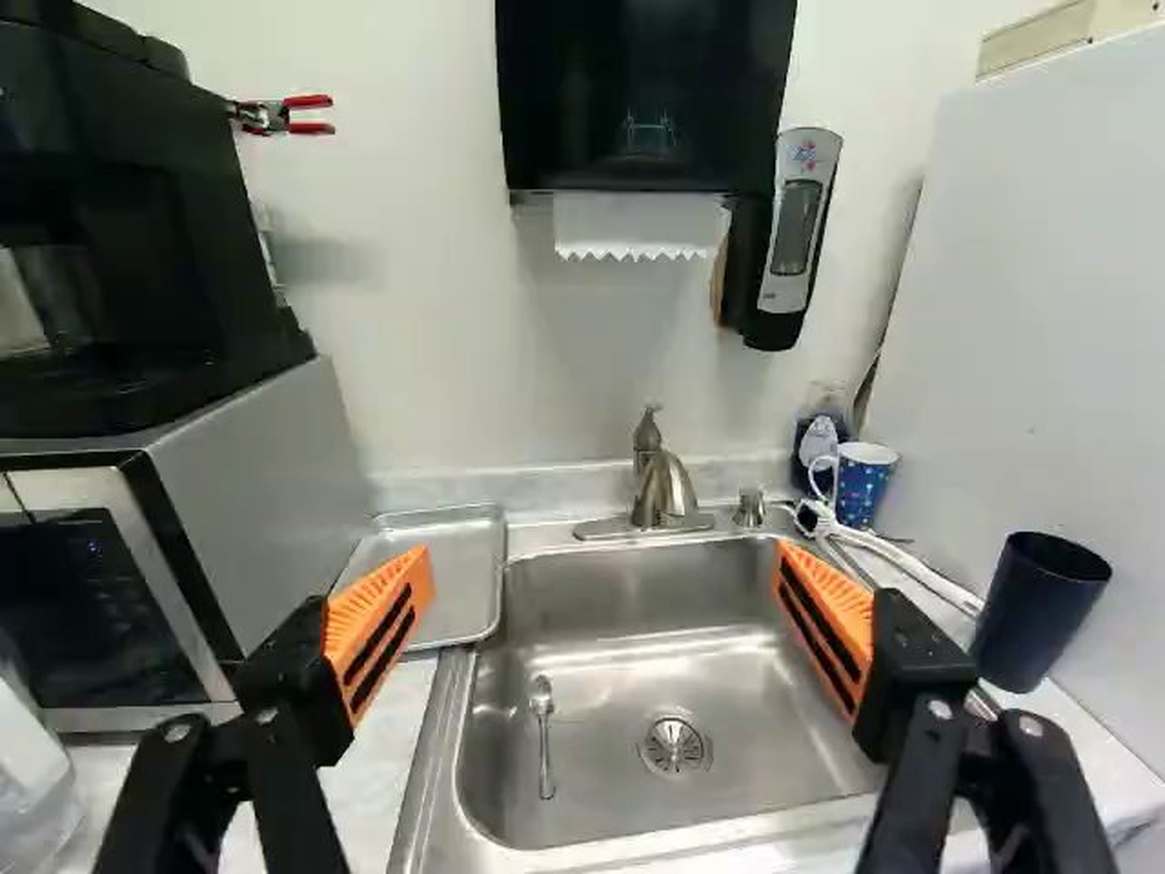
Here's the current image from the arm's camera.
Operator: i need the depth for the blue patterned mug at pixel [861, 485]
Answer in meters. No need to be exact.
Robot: 0.72 meters.
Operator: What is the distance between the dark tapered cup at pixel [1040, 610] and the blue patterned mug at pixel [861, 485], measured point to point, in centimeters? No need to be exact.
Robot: 31 centimeters.
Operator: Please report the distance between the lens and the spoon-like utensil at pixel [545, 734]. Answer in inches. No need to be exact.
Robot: 26 inches.
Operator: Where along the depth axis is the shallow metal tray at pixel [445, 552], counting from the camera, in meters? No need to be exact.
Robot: 0.72 meters.
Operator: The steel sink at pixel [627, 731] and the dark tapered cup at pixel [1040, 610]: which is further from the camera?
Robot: The steel sink.
